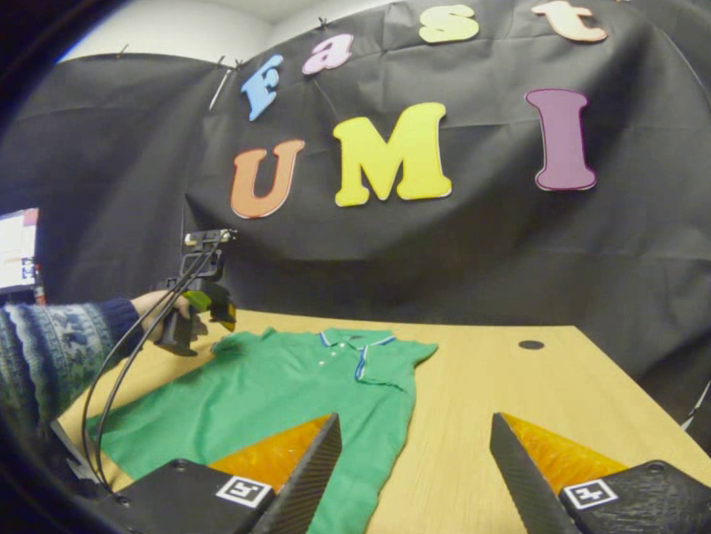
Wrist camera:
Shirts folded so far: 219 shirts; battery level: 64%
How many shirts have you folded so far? 219 shirts
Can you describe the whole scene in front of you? A light wooden table stands against a black sheet decorated with colourful letters spelling 'Fast UMI'. A green polo shirt is spread out on the table, and on the left someone in a patterned knit sleeve is holding a black device with cables. Two gripper fingers with orange parts and black-and-white markers reach in from the bottom.
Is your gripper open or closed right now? It's open
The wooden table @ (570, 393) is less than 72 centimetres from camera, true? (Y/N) Y
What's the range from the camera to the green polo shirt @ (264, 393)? Roughly 42 centimetres.
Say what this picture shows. A green polo shirt lies on a wooden table in front of a black backdrop with colourful letters, while a hand holds a black device on the left and gripper fingers show at the bottom.
